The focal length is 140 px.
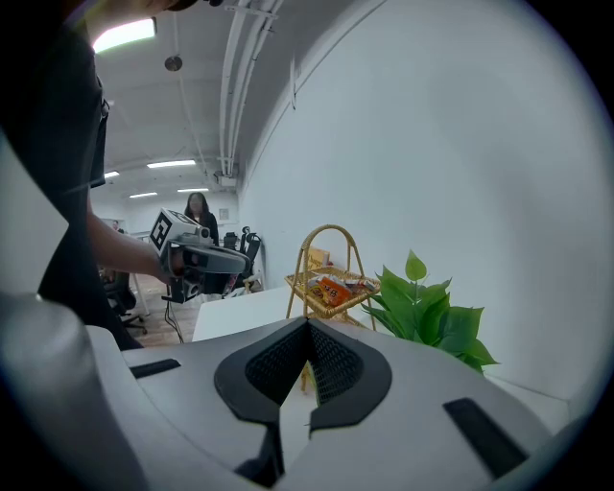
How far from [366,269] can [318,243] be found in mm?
329

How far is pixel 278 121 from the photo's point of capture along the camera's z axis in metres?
1.14

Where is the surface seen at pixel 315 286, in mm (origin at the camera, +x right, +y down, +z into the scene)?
(14, 73, 262)

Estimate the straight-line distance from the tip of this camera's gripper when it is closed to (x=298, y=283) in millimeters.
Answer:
199

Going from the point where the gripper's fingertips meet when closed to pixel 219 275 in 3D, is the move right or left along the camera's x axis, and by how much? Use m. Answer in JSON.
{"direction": "left", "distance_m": 0.148}

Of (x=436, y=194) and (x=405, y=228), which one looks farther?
(x=405, y=228)

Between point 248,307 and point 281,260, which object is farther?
point 281,260

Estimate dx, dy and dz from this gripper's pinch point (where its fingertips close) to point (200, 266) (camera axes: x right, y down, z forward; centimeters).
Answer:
(-15.9, -2.3, 8.9)

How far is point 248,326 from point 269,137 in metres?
1.84

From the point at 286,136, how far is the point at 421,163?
3.650 ft

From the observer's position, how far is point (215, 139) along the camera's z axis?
2.43m

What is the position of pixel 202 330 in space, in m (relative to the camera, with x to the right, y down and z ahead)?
(-0.372, 0.298, 0.407)

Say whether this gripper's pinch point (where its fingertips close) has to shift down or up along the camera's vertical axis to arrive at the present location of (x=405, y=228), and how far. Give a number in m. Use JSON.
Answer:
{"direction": "up", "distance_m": 0.103}

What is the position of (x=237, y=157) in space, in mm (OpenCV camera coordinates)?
(-1914, -2443, 3365)

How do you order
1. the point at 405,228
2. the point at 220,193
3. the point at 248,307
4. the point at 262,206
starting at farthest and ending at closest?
1. the point at 220,193
2. the point at 262,206
3. the point at 248,307
4. the point at 405,228

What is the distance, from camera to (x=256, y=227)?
2.31 metres

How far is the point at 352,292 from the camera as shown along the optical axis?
237mm

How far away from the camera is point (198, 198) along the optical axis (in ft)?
4.37

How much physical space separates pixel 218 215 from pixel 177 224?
19.582ft

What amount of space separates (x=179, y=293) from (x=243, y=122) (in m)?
3.23

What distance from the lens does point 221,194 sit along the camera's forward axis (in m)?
5.00

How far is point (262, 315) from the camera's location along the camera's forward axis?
20.65 inches

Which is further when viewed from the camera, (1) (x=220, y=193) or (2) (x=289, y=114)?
(1) (x=220, y=193)

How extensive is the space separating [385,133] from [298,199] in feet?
2.13

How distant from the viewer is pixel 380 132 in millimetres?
362

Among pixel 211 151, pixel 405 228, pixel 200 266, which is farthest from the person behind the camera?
pixel 211 151

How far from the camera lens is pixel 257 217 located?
2.14 metres
